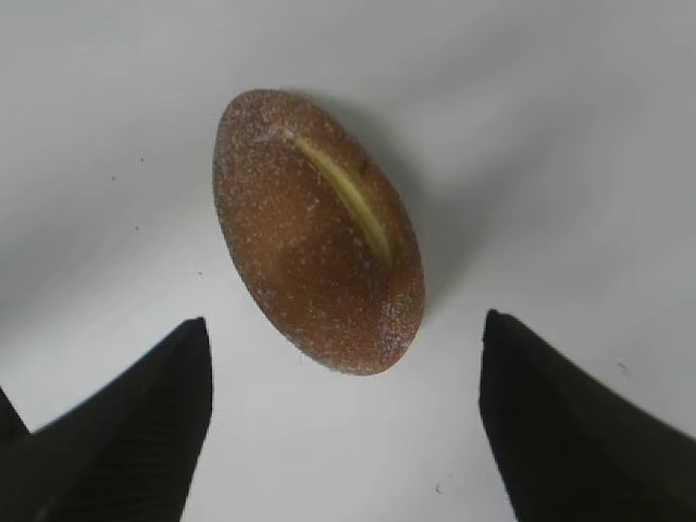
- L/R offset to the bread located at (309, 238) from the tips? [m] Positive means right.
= -0.011
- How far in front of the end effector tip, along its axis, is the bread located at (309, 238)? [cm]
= 5.6
